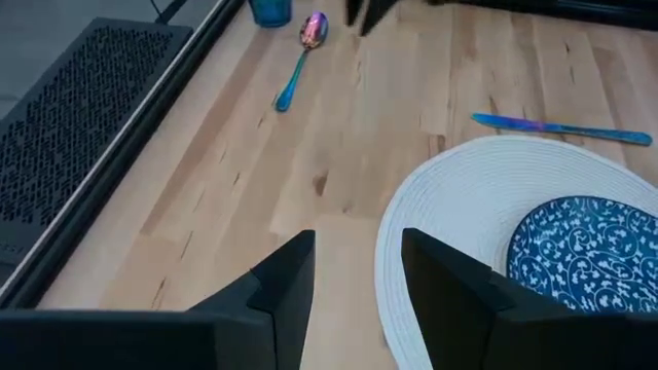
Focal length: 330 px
How long is a straight line from the fingertips to the blue utensil seen at column 497, row 121?
~40.2 centimetres
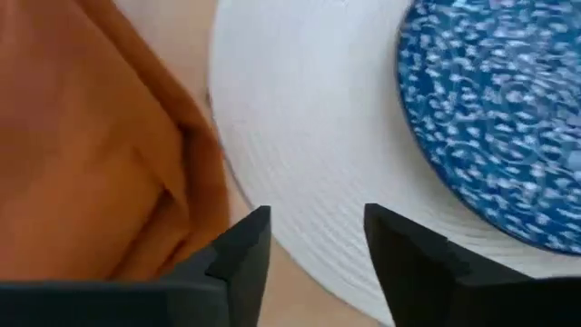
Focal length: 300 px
How long is a straight line from the fingertips to the cloth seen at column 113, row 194?
~11.7 centimetres
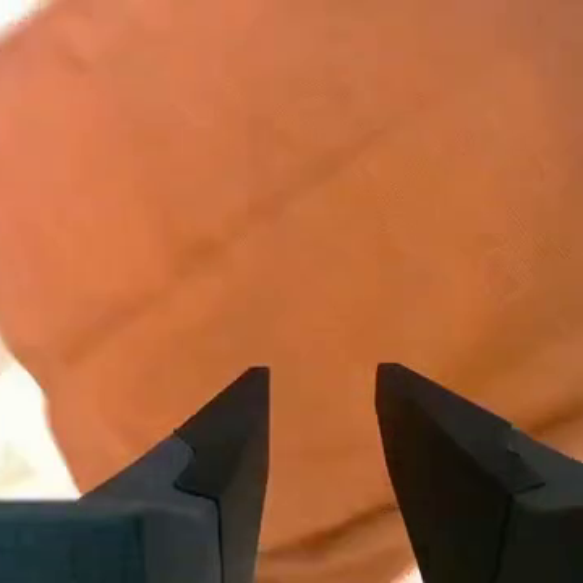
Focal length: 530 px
How long is a straight line from the fingertips to the cloth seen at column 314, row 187?
~9.9 centimetres
